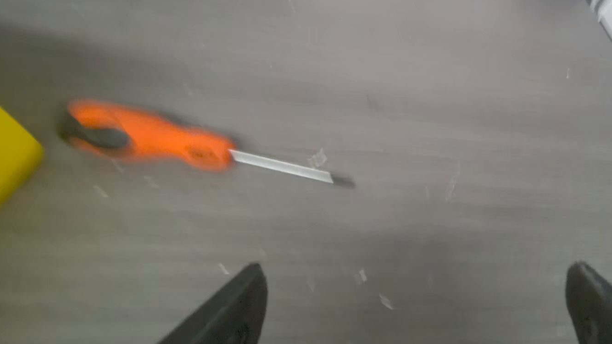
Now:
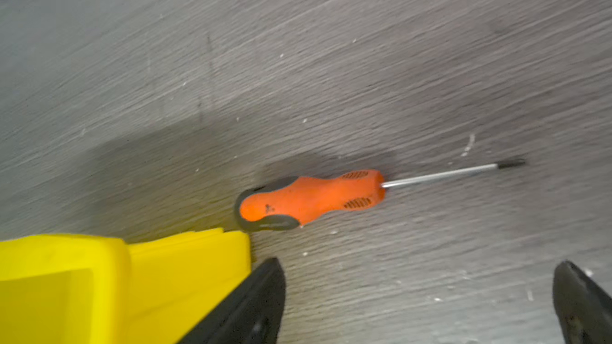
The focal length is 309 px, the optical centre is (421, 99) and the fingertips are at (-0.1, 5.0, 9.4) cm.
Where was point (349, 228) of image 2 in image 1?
[171, 185]
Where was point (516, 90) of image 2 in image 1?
[367, 141]
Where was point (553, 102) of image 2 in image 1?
[386, 158]
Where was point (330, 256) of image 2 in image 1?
[133, 205]
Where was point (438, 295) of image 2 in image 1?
[228, 267]
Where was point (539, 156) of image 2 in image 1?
[365, 185]
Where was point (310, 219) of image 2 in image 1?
[147, 152]
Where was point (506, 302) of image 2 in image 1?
[288, 288]
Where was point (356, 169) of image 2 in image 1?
[212, 133]
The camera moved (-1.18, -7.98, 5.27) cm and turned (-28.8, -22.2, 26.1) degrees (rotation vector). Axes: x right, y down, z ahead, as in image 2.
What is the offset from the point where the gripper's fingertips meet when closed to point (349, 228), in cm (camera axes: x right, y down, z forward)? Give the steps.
In image 1: (171, 185)
Lens distortion: small
Without the rotation = (171, 185) rotated by (28.8, 22.2, -26.1) degrees = (351, 84)
Shift in y = 84 - 228 = -144 px
Pixels from centre = 84 - 99 = -15 px
Depth = (focal length * move down - pixels from centre * move ahead) / shift = (309 * (-7.98) - (-15) * 5.27) / (-144) = (-2465.82 - (-79.05)) / (-144) = -2386.77 / (-144) = 16.6 cm
Right of the camera: about -3.9 cm
Down from the camera: about 6.5 cm
Offset = (right, down, depth) - fingertips = (-3.9, 6.5, 16.6) - (-0.1, 5.0, 9.4) = (-3.8, 1.5, 7.2) cm
Between the fingers? no
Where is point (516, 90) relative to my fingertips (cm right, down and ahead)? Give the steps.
In image 1: (367, 141)
Lens distortion: small
Without the rotation = (367, 141) rotated by (28.8, 22.2, -26.1) degrees = (475, -24)
Shift in y = -24 - 90 = -114 px
Pixels from centre = -24 - 99 = -123 px
Depth = (focal length * move down - pixels from centre * move ahead) / shift = (309 * (-7.98) - (-123) * 5.27) / (-114) = (-2465.82 - (-648.21)) / (-114) = -1817.61 / (-114) = 15.9 cm
Right of the camera = (x - centre x) * depth / focal length = (516 - 421) * 15.9 / 309 = 4.9 cm
Down from the camera = (y - centre y) * depth / focal length = (90 - 99) * 15.9 / 309 = -0.5 cm
Offset = (right, down, depth) - fingertips = (4.9, -0.5, 15.9) - (-0.1, 5.0, 9.4) = (5.0, -5.5, 6.5) cm
Between the fingers? no
